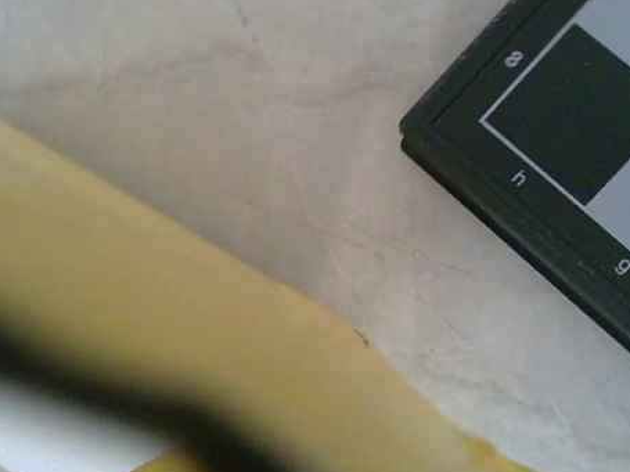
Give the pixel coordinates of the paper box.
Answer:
(94,258)

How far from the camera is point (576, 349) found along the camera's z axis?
19.9cm

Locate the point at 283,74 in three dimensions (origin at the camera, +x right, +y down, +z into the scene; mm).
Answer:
(-13, -65, 216)

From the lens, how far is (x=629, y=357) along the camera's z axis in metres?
0.196

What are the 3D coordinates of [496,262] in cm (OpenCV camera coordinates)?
(6.8, 1.0, 20.4)

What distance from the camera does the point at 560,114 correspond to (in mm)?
161

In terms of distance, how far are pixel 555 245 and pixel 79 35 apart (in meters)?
0.207

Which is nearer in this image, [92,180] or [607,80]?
[607,80]

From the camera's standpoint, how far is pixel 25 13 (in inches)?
9.24

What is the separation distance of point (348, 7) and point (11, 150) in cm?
15.5

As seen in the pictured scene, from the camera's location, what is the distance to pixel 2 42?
23.7 centimetres

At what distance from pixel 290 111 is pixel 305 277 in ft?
0.218

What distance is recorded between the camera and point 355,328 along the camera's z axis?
0.213 m

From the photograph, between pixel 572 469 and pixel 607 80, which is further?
pixel 572 469

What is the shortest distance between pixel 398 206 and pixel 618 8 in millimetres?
96

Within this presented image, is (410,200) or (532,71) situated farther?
(410,200)

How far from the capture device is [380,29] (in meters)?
0.209

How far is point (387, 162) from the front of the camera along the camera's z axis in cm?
21.0
